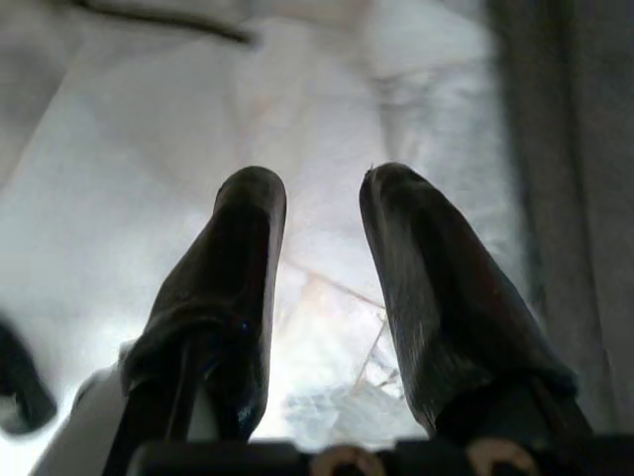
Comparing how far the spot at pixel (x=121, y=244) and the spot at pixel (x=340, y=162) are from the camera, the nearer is the spot at pixel (x=121, y=244).
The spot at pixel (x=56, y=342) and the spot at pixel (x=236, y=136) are 43 cm apart.
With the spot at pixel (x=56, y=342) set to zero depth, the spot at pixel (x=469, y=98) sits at 23 cm.
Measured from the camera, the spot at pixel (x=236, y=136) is 68 cm away.
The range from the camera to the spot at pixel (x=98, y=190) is 63 cm.
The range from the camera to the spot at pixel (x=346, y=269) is 72 cm.
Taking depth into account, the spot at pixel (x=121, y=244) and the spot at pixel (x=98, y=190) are 9 cm apart.
